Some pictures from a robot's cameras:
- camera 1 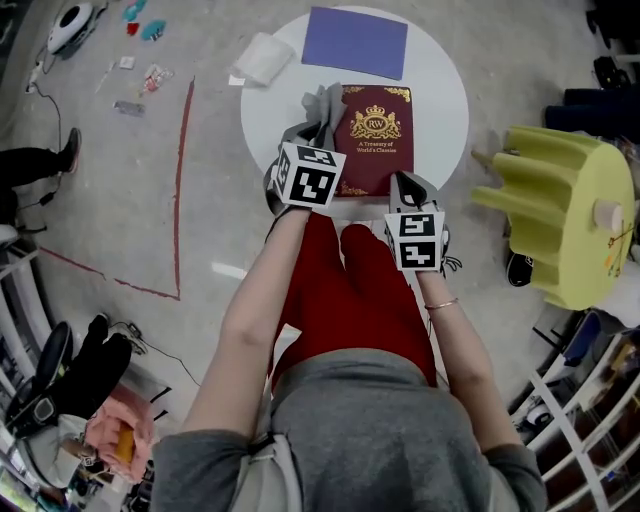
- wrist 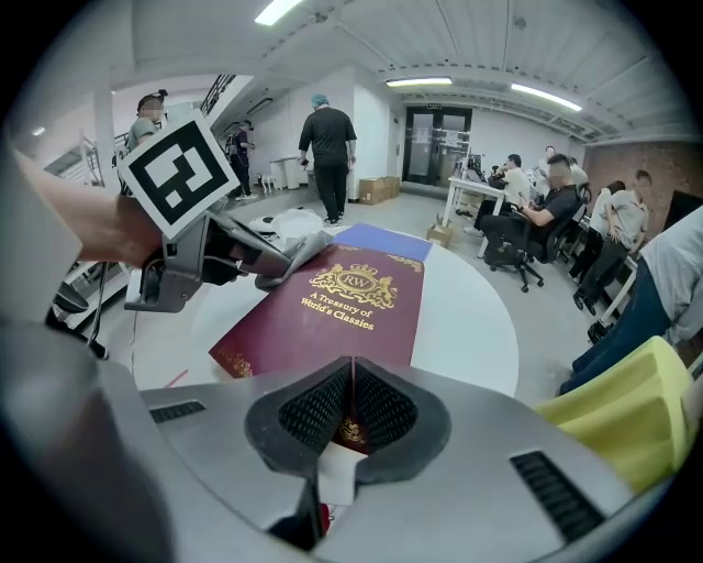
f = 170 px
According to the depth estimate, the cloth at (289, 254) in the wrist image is 21.6 cm from the camera.
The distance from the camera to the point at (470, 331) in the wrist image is 19.2 cm.
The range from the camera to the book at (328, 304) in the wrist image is 16.6 cm.
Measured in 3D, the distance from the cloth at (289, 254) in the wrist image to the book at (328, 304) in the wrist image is 9.8 cm.
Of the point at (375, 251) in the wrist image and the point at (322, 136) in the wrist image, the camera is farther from the point at (322, 136) in the wrist image.
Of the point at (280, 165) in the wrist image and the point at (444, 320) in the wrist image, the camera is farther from the point at (280, 165) in the wrist image.
